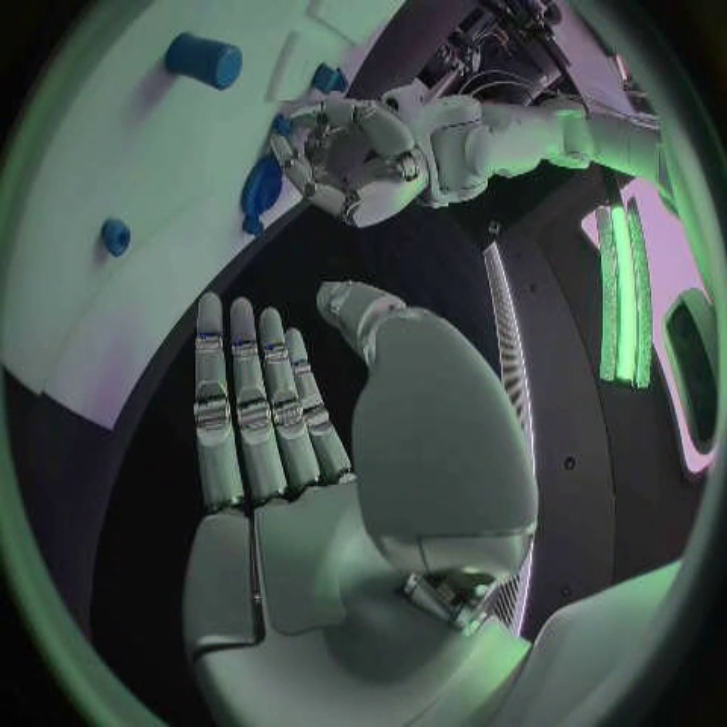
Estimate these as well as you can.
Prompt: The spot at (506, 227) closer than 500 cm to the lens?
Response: yes

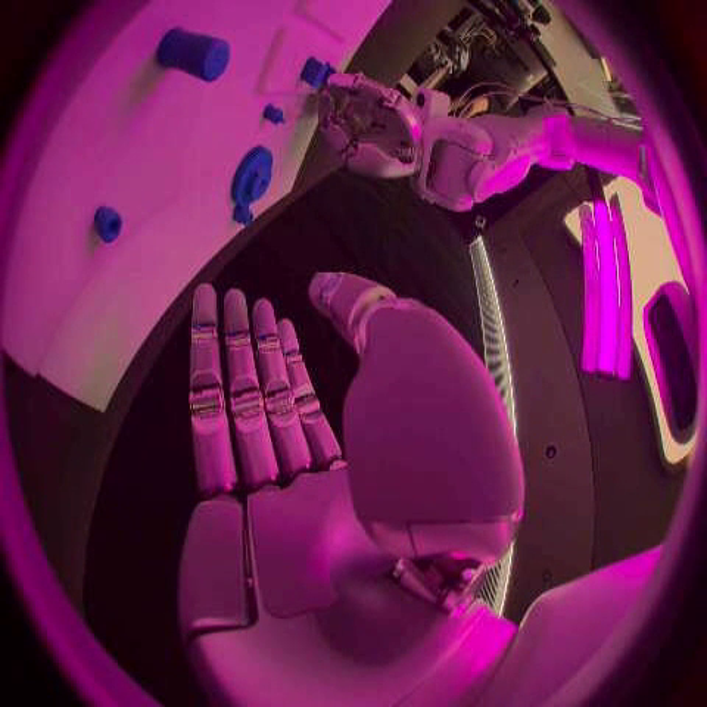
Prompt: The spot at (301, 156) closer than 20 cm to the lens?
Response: no

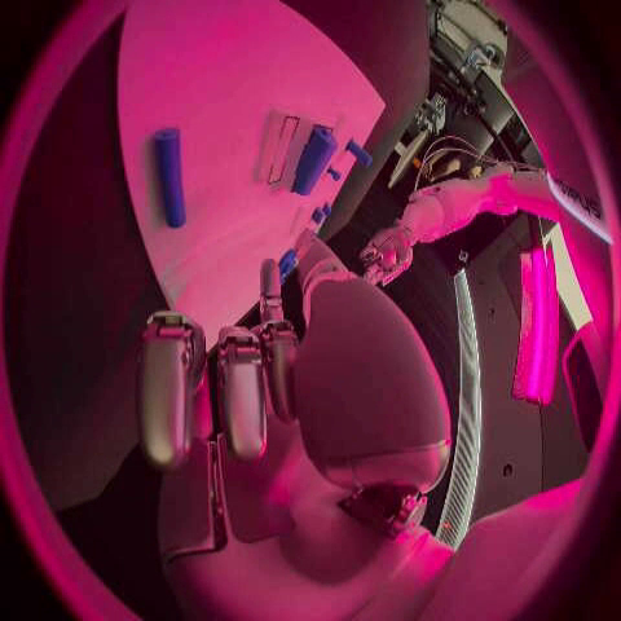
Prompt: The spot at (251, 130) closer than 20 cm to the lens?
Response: yes

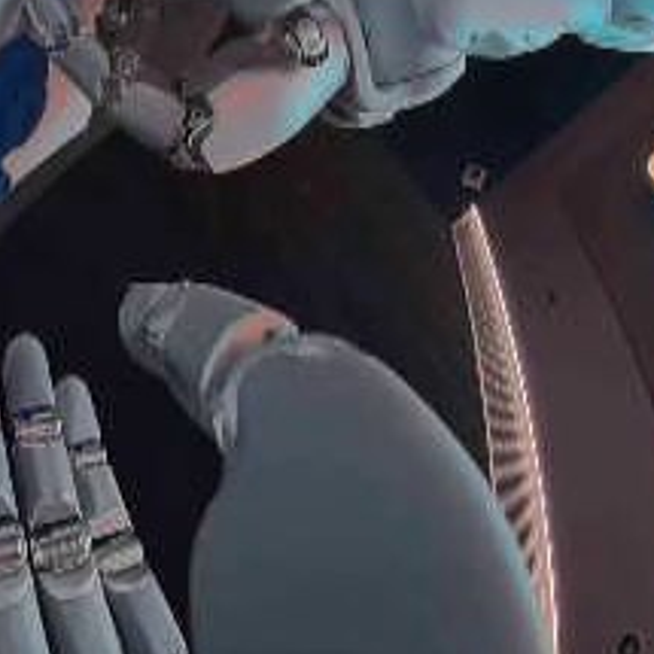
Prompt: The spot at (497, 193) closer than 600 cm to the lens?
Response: yes

